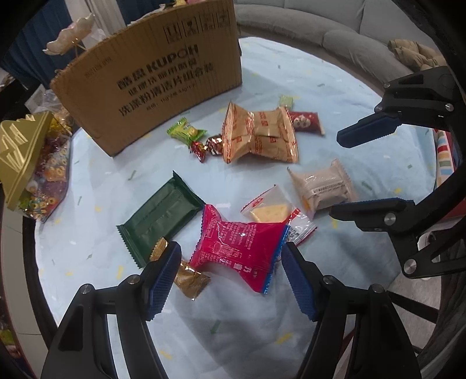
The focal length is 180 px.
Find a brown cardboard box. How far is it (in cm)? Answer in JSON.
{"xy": [151, 73], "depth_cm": 15.4}
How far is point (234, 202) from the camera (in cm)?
16.8
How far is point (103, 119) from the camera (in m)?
0.161
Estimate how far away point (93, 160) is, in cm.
22.4
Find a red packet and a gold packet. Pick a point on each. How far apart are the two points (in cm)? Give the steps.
Red packet: at (238, 242), depth ≈ 12.5 cm
Gold packet: at (186, 277), depth ≈ 13.6 cm
Offset across the image ≈ 5.5 cm
Depth offset = 13.6 - 12.5 = 1.1 cm
Total distance = sqrt(offset across the image^2 + depth offset^2) = sqrt(5.5^2 + 1.1^2) = 5.6 cm
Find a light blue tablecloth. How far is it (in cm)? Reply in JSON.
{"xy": [291, 82], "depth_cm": 23.7}
